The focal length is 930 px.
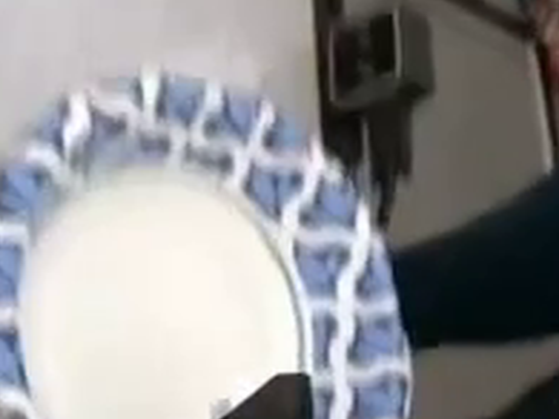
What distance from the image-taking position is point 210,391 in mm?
347

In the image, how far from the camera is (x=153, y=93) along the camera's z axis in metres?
0.344

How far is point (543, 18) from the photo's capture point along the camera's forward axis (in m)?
2.435

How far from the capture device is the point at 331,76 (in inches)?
18.16

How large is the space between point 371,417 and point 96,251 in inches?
4.65

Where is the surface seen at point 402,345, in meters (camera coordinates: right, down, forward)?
(0.050, 0.055, 0.367)

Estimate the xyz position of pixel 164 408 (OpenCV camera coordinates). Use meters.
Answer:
(-0.040, 0.070, 0.328)

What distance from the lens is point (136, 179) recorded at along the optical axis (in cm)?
35.5

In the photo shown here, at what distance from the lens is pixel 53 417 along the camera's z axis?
289 mm

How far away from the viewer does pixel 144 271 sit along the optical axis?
34.6cm

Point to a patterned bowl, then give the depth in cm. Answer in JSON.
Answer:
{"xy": [179, 331], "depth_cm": 34.7}

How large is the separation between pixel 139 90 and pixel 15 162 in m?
0.064

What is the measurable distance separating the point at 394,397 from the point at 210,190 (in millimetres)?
110

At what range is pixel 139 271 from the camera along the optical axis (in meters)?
0.344
